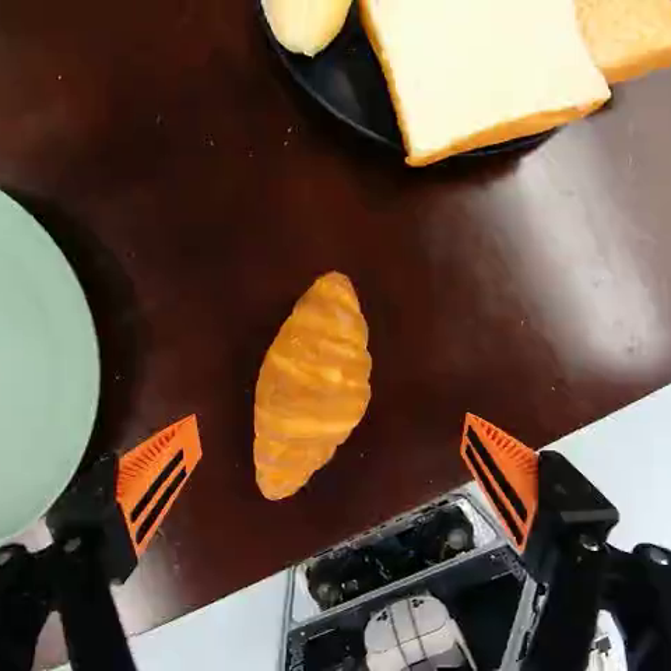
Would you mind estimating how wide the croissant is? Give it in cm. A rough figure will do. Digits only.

7

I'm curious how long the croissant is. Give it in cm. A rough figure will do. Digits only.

12

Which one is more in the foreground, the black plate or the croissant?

croissant

